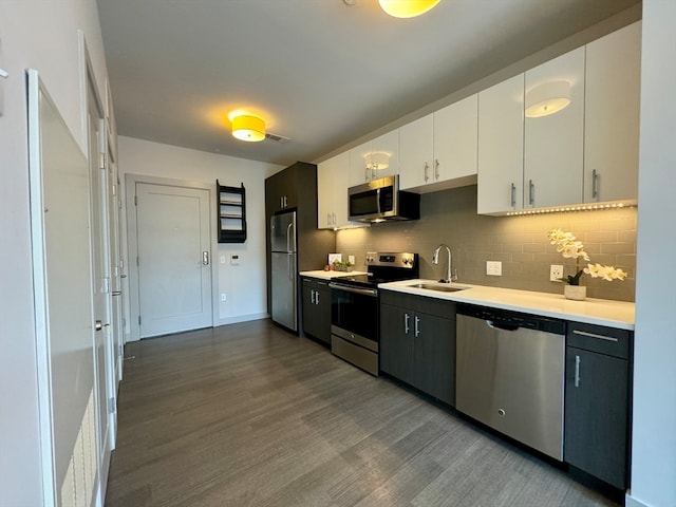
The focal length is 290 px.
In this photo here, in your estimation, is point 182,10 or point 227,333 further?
point 227,333

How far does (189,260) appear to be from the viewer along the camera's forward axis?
4.22m

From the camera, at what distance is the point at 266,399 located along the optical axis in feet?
7.81

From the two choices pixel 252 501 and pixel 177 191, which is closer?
pixel 252 501

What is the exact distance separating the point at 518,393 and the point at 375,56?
2508mm

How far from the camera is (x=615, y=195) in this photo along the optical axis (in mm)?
1594

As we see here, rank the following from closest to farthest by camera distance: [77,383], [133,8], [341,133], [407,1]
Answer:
[77,383] → [407,1] → [133,8] → [341,133]

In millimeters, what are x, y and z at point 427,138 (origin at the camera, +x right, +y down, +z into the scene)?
(791, -1016, 2553)

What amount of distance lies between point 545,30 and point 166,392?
3.99 meters

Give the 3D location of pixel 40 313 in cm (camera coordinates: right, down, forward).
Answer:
(-70, 14, 67)

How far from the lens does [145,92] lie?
8.75 ft

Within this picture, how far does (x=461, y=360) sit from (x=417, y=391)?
0.62m

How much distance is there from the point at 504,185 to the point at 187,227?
400 cm

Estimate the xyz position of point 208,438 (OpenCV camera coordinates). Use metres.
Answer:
(-0.86, 1.23, 1.92)

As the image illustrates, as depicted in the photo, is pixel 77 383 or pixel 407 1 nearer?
pixel 77 383

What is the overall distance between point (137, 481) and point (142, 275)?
293cm

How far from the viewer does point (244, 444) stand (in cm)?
186

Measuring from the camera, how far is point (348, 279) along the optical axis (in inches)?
124

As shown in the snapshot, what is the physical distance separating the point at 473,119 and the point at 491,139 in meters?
0.23

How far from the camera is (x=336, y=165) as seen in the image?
3.67m

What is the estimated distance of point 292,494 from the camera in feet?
4.86

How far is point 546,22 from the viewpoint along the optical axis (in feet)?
6.07

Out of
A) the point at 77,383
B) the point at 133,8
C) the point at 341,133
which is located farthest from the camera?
the point at 341,133
